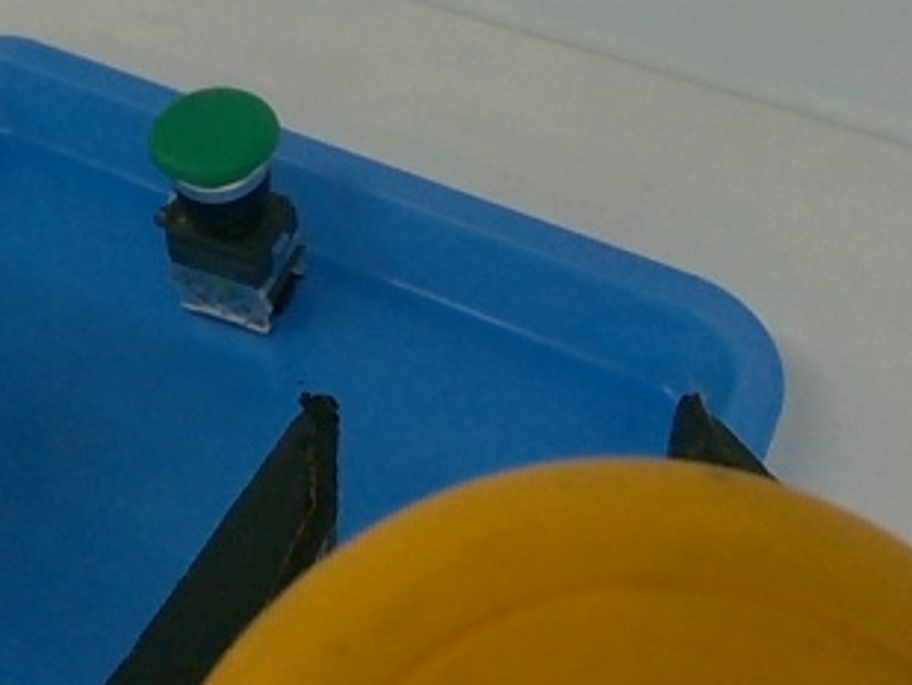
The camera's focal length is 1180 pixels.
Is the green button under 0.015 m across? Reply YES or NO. NO
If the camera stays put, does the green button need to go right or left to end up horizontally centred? right
